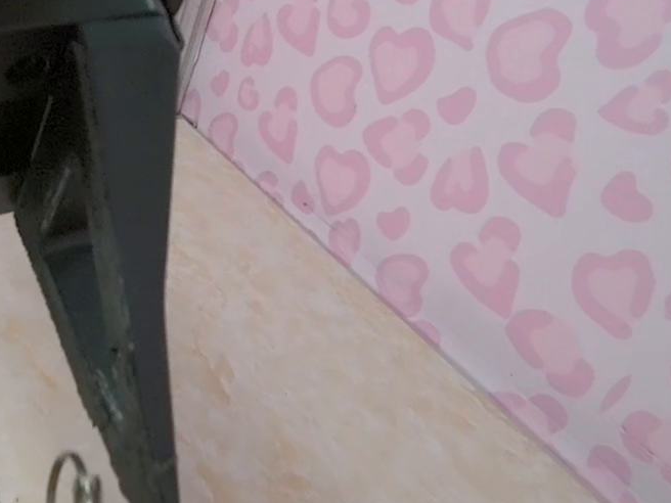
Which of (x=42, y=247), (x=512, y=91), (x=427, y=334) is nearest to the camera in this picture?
(x=42, y=247)

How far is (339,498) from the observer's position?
50.3 centimetres

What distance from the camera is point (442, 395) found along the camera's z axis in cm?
65.1

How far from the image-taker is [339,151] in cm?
79.3

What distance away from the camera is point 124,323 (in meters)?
0.114

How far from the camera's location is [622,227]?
638 mm

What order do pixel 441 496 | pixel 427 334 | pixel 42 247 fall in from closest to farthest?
pixel 42 247 → pixel 441 496 → pixel 427 334

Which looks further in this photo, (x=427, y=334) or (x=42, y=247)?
(x=427, y=334)

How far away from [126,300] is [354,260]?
0.687 metres

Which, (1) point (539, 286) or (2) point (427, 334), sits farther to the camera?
(2) point (427, 334)

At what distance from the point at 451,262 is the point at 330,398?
0.684 feet

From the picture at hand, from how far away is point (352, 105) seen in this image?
2.553 feet

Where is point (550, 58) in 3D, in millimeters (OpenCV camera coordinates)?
(166, -153, 655)

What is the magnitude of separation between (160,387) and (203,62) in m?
0.853

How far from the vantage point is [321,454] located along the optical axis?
0.528m

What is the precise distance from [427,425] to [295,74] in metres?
0.399

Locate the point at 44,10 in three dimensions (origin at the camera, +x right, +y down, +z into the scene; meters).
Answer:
(-0.049, -0.039, 0.108)

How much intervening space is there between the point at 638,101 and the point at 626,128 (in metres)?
0.020

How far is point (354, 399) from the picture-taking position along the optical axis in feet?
1.950

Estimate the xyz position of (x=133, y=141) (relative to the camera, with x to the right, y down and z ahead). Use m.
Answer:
(-0.034, -0.018, 0.115)

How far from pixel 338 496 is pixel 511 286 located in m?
0.273

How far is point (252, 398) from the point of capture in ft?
1.777
